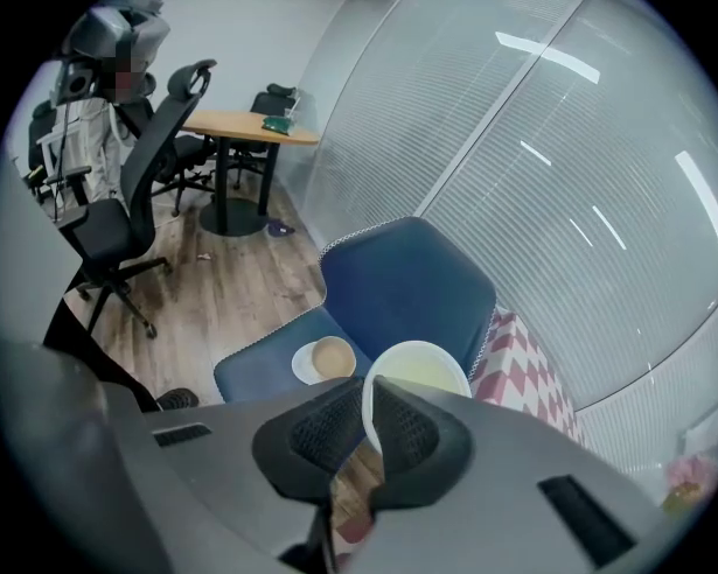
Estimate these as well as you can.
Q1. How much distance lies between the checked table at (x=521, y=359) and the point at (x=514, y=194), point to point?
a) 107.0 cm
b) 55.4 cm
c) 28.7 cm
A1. b)

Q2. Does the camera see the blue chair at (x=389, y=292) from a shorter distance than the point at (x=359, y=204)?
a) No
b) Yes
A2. b)

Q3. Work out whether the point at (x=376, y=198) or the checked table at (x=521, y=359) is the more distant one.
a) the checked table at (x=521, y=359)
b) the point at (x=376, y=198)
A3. b)

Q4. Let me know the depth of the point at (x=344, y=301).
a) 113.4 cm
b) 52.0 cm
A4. b)

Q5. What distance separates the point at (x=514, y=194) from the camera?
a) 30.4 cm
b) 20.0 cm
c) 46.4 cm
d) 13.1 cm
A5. c)

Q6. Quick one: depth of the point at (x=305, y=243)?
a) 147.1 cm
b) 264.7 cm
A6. a)

